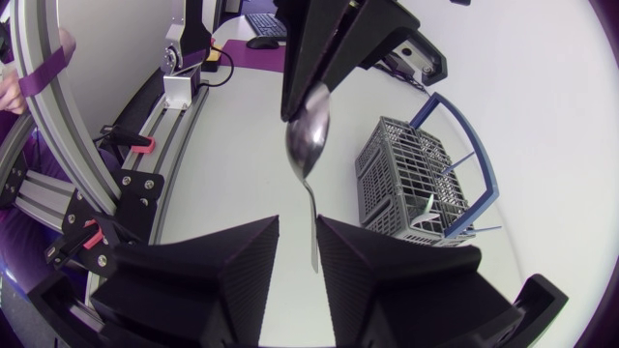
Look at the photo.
1. Pick the farther one: the surface at (444, 163) or the cutlery basket at (411, 179).
surface at (444, 163)
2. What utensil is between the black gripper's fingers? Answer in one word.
Spoon
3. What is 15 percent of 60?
It is 9
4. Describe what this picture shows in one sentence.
Black gripper fingers hold a metal spoon above a white table, with a grey cutlery basket with a blue handle standing nearby.
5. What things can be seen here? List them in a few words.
Spoon, grey basket, black grippers, metal rails, mouse, keyboard
6. The surface at (331, 65) and the surface at (137, 51): which is further from the camera?
surface at (137, 51)
7. please estimate depth for the surface at (309, 250)
Give it in mm. A rough figure will do.
299
8. Could you check which is nearer to the camera, the surface at (377, 296) or the surface at (339, 255)?
surface at (377, 296)
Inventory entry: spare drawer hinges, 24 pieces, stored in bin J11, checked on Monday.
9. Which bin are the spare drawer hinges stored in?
The spare drawer hinges are stored in bin J11.
